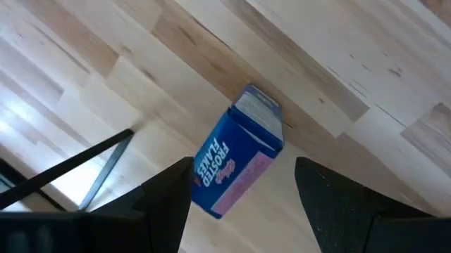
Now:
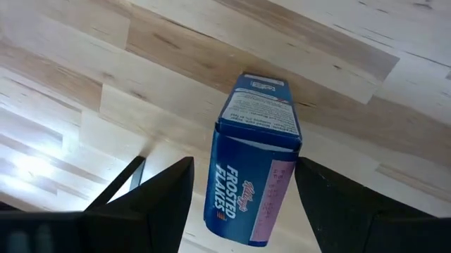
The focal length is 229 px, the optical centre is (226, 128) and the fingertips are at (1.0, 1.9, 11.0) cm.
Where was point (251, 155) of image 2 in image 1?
[245, 141]
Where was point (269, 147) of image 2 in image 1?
[260, 141]
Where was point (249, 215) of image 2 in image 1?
[220, 188]
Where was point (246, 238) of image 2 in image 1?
[208, 206]
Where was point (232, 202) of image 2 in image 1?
[212, 172]
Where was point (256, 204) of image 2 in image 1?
[230, 182]
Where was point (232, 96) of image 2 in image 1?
[242, 95]
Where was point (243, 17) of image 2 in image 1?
[258, 39]
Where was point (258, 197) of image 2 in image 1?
[234, 176]
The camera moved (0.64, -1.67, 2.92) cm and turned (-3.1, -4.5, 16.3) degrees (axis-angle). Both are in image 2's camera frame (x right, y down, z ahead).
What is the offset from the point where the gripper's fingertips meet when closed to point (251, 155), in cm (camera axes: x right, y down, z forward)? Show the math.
Match in image 1: (245, 141)
Lens distortion: small
With the camera's turn undone = (245, 141) rotated by (3.1, 4.5, -16.3) degrees = (264, 120)
Parallax in y = 120 - 155 = -35 px
Pixels from centre = 120 - 128 = -8 px
Depth = (focal length * move down - pixels from centre * move ahead) / parallax = (229 * (-1.67) - (-8) * 2.92) / (-35) = (-382.43 - (-23.36)) / (-35) = -359.07 / (-35) = 10.3 cm
Right of the camera = (x - centre x) * depth / focal length = (251 - 226) * 10.3 / 229 = 1.1 cm
Down from the camera = (y - centre y) * depth / focal length = (155 - 128) * 10.3 / 229 = 1.2 cm
Offset = (right, down, depth) - fingertips = (1.1, 1.2, 10.3) - (1.0, 1.9, 11.0) = (0.1, -0.7, -0.7) cm
Between the fingers? yes
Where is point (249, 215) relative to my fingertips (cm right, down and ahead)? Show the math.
Match in image 1: (220, 188)
Lens distortion: small
With the camera's turn undone = (220, 188) rotated by (3.1, 4.5, -16.3) degrees = (253, 172)
Parallax in y = 172 - 215 = -43 px
Pixels from centre = 172 - 128 = 44 px
Depth = (focal length * move down - pixels from centre * move ahead) / parallax = (229 * (-1.67) - 44 * 2.92) / (-43) = (-382.43 - 128.48) / (-43) = -510.91 / (-43) = 11.9 cm
Right of the camera = (x - centre x) * depth / focal length = (249 - 226) * 11.9 / 229 = 1.2 cm
Down from the camera = (y - centre y) * depth / focal length = (215 - 128) * 11.9 / 229 = 4.5 cm
Offset = (right, down, depth) - fingertips = (1.2, 4.5, 11.9) - (1.0, 1.9, 11.0) = (0.2, 2.6, 0.9) cm
Between the fingers? no
